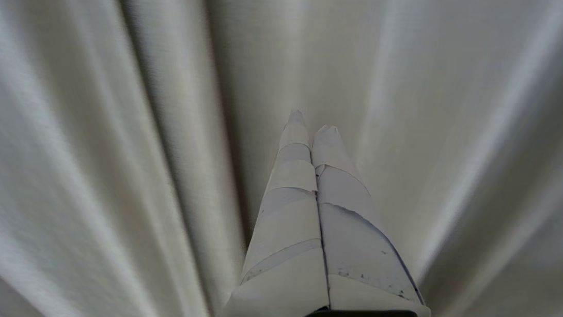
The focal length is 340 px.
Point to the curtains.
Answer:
(105, 154)

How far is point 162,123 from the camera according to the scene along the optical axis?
0.335 m

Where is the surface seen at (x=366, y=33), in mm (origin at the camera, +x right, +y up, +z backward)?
(77, 113, -306)

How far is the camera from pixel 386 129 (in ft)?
1.125

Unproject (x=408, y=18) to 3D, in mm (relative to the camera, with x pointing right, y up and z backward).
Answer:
(113, 123, -298)

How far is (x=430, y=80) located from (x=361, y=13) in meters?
0.099

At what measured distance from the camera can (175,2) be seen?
0.266 metres

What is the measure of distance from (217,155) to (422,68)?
220mm

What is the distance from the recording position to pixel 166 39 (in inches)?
11.16

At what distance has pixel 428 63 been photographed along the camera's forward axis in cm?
32.2

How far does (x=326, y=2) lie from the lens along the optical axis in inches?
11.34

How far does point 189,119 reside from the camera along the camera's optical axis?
33.4 centimetres

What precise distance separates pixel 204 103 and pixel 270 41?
8.5 centimetres

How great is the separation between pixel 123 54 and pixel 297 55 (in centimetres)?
15.3

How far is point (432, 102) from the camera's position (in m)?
0.337
